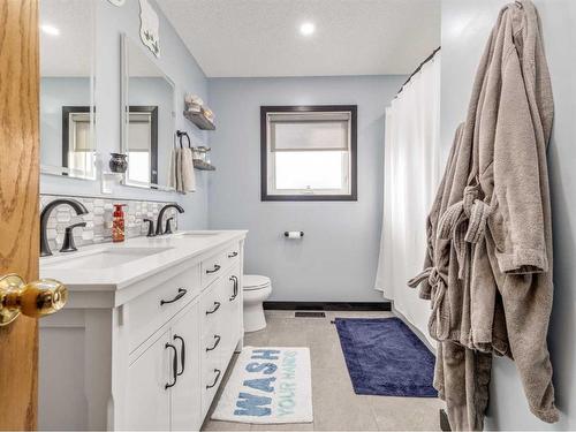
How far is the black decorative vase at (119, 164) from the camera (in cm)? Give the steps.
Opposite edges: (118, 153), (118, 173)
True size: about 10.1 cm
Apparent size = 173 - 153 = 20 px
Focal length: about 300 px
Depth = focal length * true size / apparent size = 300 * 10.1 / 20 = 151.5 cm
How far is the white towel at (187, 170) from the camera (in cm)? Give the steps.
Opposite edges: (185, 147), (189, 192)
True size: about 34.6 cm
Apparent size = sqrt((189 - 185)^2 + (192 - 147)^2) = 45 px
Depth = focal length * true size / apparent size = 300 * 34.6 / 45 = 230.7 cm
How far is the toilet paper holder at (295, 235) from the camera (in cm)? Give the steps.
Opposite edges: (283, 235), (304, 235)
True size: about 20.3 cm
Apparent size = 304 - 283 = 21 px
Depth = focal length * true size / apparent size = 300 * 20.3 / 21 = 290.0 cm
